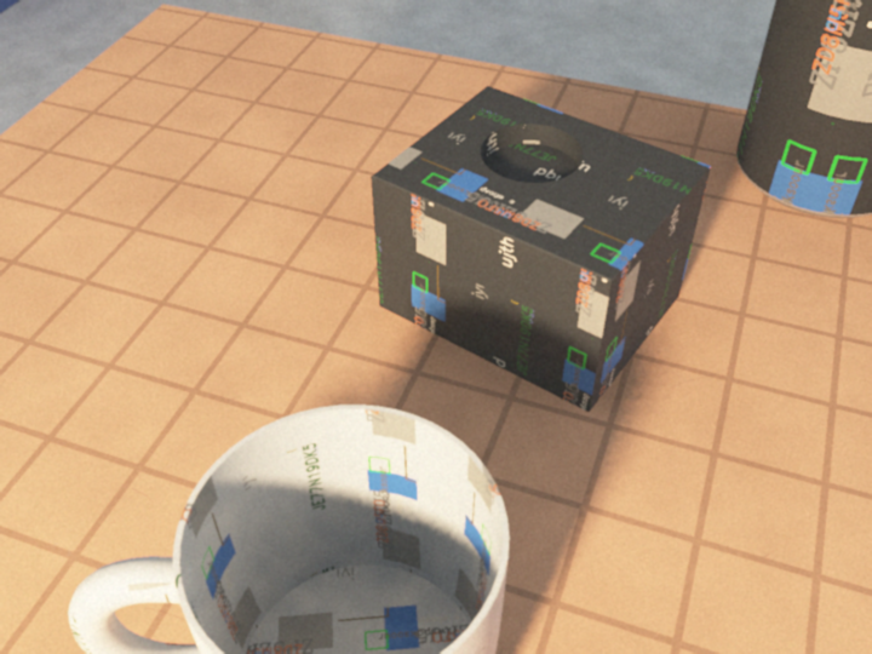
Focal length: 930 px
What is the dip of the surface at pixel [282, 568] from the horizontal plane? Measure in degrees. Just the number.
86

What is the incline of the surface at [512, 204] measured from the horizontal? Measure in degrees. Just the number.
0

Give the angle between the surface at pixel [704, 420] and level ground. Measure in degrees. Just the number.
0

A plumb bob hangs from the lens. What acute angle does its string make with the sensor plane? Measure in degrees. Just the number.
45

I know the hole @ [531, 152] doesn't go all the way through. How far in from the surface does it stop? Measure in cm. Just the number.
0.8

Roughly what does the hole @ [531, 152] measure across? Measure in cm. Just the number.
3.5

